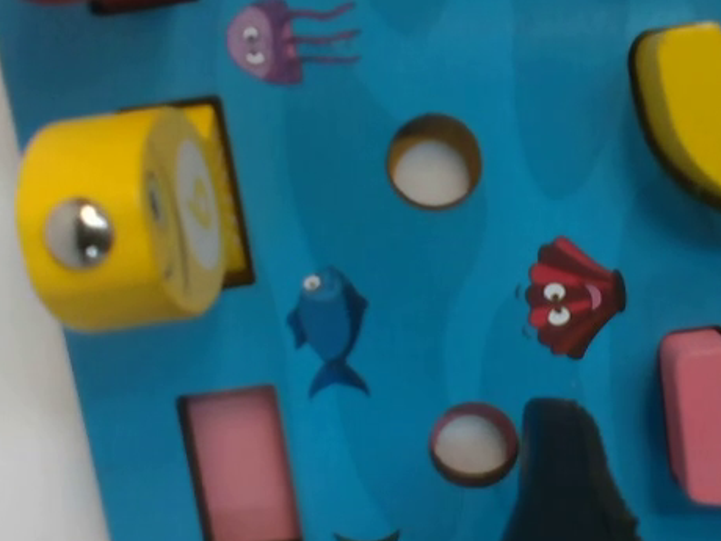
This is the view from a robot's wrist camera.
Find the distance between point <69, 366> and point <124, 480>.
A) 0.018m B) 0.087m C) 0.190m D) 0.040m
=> A) 0.018m
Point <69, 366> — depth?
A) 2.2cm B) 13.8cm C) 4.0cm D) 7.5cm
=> B) 13.8cm
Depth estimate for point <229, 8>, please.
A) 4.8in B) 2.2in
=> A) 4.8in
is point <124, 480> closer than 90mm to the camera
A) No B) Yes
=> A) No
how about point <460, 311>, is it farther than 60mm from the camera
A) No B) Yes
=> B) Yes
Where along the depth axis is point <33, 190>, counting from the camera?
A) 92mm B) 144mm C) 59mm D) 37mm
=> A) 92mm
